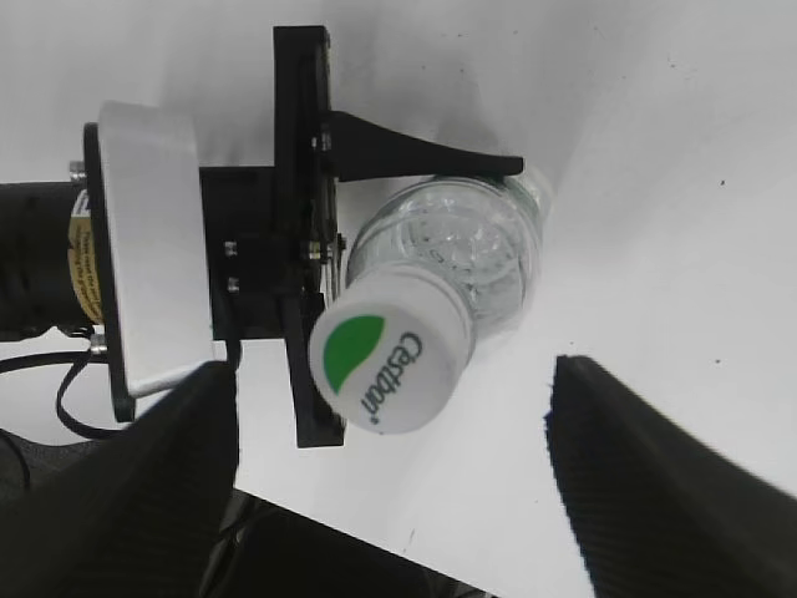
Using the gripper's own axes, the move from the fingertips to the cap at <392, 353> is 0.0cm to the left, 0.8cm up and 0.7cm forward.
